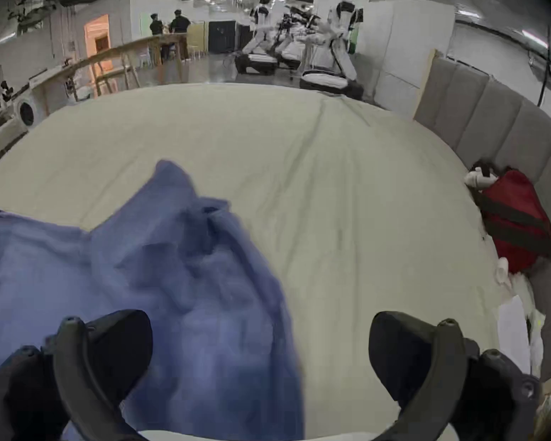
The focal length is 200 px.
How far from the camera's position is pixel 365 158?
0.36 metres

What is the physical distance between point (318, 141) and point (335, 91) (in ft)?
6.14

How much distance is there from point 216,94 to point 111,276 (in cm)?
60.2

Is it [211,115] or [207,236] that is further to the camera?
[211,115]

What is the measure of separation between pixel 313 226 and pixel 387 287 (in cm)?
10.8

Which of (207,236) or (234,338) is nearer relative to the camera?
(234,338)

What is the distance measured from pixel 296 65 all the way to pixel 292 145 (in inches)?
171.33

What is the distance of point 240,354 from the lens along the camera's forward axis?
0.421ft

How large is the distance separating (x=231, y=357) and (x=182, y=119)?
0.46 m

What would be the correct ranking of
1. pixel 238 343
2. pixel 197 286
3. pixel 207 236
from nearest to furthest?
1. pixel 238 343
2. pixel 197 286
3. pixel 207 236

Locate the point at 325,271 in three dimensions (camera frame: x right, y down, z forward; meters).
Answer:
(0.050, 0.050, 0.193)

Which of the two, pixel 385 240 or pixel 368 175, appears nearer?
pixel 385 240

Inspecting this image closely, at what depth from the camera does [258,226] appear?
218 mm

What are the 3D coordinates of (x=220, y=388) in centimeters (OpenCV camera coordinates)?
(-3.8, 12.4, 11.0)

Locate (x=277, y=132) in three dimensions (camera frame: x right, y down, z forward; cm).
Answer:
(0.5, -17.6, 37.9)

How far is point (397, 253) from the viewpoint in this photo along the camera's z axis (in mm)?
219

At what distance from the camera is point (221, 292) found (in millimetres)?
160

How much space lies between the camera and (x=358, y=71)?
8.212 feet

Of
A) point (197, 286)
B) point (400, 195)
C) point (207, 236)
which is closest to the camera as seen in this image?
point (197, 286)

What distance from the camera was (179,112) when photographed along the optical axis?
420 mm

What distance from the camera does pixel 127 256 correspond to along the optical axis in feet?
0.52

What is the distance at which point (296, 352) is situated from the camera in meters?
0.14

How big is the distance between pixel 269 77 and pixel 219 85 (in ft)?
9.21
